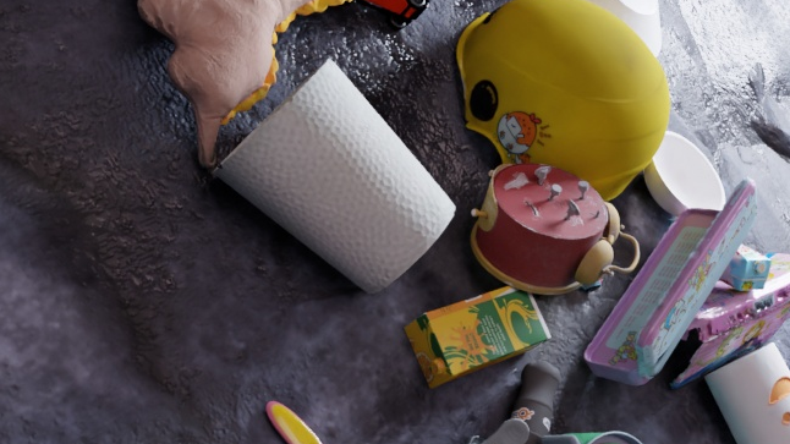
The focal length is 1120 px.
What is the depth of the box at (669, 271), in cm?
106.5
